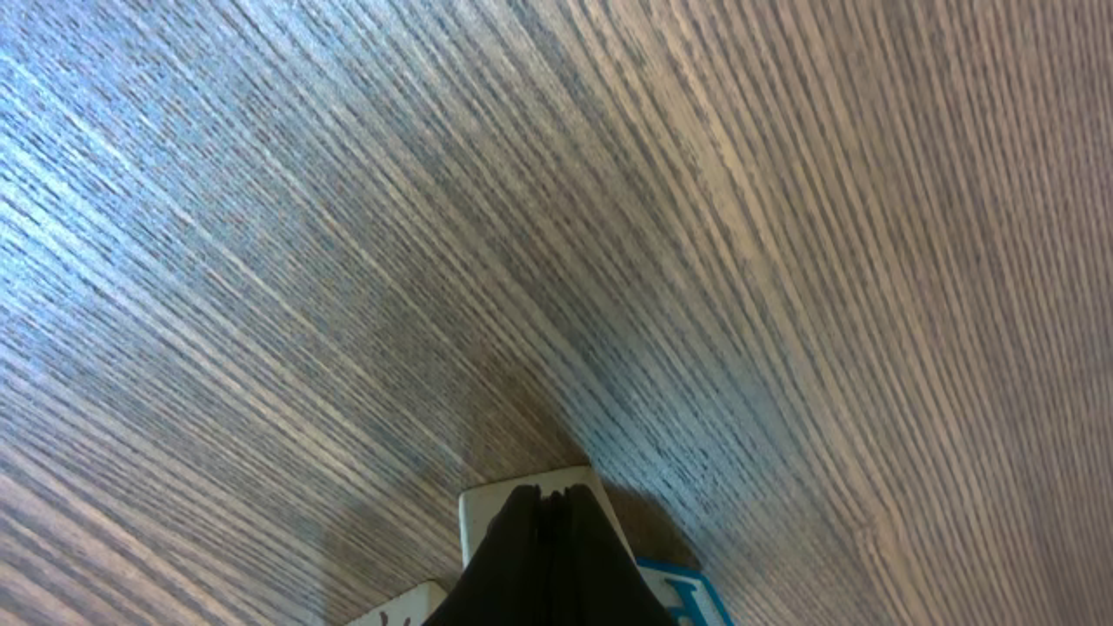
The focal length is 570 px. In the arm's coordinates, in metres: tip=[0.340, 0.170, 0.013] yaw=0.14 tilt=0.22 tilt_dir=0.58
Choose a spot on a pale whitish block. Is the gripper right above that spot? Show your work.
Pale whitish block: at (484, 498)
Where the gripper would land: (529, 433)
Gap right in the picture ≈ -0.010 m
Gap up in the picture ≈ -0.013 m
Picture right, in the arm's axes = (cos(yaw), sin(yaw)) = (cos(0.14), sin(0.14)) = (0.990, 0.140)
Picture up, in the arm's axes = (-sin(yaw), cos(yaw)) = (-0.140, 0.990)
Move = gap right · picture right + gap up · picture up = -0.010 · (0.990, 0.140) + (-0.013) · (-0.140, 0.990) = (-0.008, -0.014) m
Target = tip + move = (0.340, 0.170) + (-0.008, -0.014) = (0.332, 0.156) m
Distance to move = √((-0.008)² + (-0.014)²) = 0.016 m
Lined up (within 0.02 m)? 0.016 < 0.02, so yes
